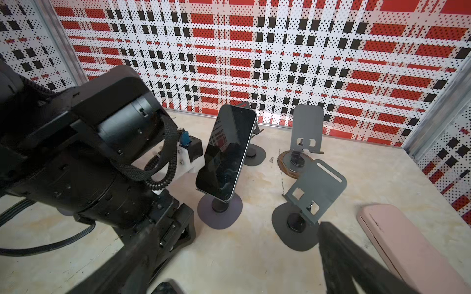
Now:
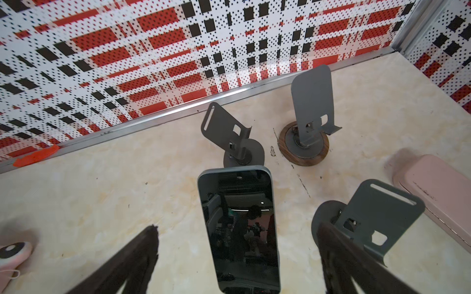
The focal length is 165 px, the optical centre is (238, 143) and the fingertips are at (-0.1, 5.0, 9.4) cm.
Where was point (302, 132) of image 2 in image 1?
[294, 144]
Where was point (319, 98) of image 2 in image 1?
[312, 126]
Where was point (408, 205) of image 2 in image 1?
[337, 182]
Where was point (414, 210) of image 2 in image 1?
[340, 186]
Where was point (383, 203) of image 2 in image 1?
[322, 179]
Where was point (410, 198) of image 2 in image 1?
[340, 177]
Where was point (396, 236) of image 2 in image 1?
[325, 207]
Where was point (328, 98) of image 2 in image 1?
[318, 129]
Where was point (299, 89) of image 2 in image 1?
[300, 115]
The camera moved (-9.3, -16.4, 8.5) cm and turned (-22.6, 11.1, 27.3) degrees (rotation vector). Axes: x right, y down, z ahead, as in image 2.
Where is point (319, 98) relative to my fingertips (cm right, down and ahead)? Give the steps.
Same point in image 1: (312, 126)
Lens distortion: small
Corrected for the turn = (312, 126) rotated by (22.6, -11.1, -27.3) degrees = (252, 29)
Parallax in y = 29 - 98 = -69 px
Pixels from centre = 29 - 143 = -114 px
Depth = (focal length * move down - pixels from centre * move ahead) / parallax = (165 * (-16.4) - (-114) * 8.5) / (-69) = (-2706 - (-969)) / (-69) = -1737 / (-69) = 25.2 cm
Right of the camera ≈ 12.3 cm
Down from the camera ≈ -6.5 cm
Offset = (right, down, depth) - fingertips = (12.3, -6.5, 25.2) - (-0.1, 5.0, 9.4) = (12.4, -11.5, 15.8) cm
Between the fingers? no
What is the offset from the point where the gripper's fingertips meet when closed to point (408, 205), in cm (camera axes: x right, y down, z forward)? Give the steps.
Same point in image 1: (337, 182)
Lens distortion: small
Corrected for the turn = (337, 182) rotated by (22.6, -11.1, -27.3) degrees = (292, 78)
Parallax in y = 78 - 205 = -127 px
Pixels from centre = 78 - 143 = -65 px
Depth = (focal length * move down - pixels from centre * move ahead) / parallax = (165 * (-16.4) - (-65) * 8.5) / (-127) = (-2706 - (-552.5)) / (-127) = -2153.5 / (-127) = 17.0 cm
Right of the camera ≈ 17.6 cm
Down from the camera ≈ 6.0 cm
Offset = (right, down, depth) - fingertips = (17.6, 6.0, 17.0) - (-0.1, 5.0, 9.4) = (17.7, 1.0, 7.6) cm
Between the fingers? no
